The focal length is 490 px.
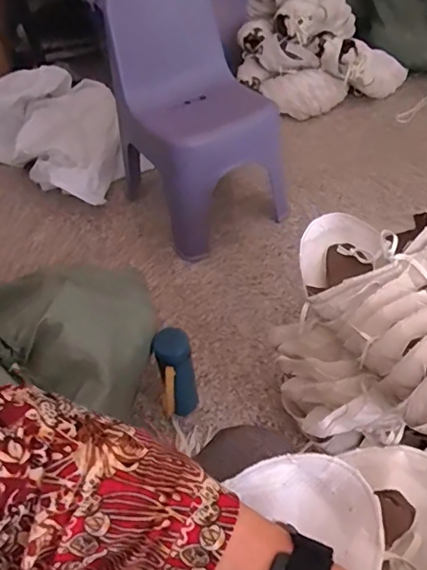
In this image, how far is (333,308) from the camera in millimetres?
733

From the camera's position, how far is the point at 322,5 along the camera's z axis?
159.0cm

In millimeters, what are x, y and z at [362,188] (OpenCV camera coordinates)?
(435, -280, 1400)

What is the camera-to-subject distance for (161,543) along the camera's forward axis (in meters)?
0.260

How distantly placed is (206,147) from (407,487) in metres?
0.849

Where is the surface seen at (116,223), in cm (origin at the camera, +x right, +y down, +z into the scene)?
(-25.9, -16.3, 131.6)

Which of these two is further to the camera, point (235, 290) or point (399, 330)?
point (235, 290)

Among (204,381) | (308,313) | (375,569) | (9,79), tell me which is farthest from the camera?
(9,79)

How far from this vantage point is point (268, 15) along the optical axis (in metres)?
1.681

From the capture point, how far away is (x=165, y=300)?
3.829 ft

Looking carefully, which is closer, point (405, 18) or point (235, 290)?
point (235, 290)

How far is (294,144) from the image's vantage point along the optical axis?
1.481 meters

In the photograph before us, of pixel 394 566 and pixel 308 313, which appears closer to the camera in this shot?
pixel 394 566

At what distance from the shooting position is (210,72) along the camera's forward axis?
4.026ft

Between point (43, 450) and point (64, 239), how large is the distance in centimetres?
108.8

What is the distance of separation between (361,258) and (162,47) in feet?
2.292

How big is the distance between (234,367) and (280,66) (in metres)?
1.091

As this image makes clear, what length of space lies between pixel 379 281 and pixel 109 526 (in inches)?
22.14

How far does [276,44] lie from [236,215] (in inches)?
25.73

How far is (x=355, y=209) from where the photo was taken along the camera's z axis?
4.460 feet

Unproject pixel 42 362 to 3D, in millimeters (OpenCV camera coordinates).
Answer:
(-249, 113, 724)

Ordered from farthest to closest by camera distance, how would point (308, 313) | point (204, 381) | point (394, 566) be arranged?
point (204, 381) > point (308, 313) > point (394, 566)

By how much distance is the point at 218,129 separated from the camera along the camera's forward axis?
1123 mm
